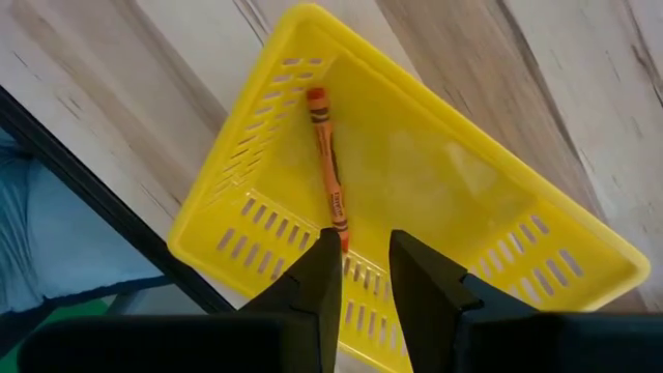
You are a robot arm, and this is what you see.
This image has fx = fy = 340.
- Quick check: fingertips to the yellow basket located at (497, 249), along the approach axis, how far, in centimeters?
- 6.0 centimeters
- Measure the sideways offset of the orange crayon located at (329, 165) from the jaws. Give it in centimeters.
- 1.5 centimeters to the left
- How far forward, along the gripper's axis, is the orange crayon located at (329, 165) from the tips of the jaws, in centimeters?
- 6.6 centimeters
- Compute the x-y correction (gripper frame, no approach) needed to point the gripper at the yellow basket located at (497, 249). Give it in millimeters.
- 75 millimeters to the right and 38 millimeters down
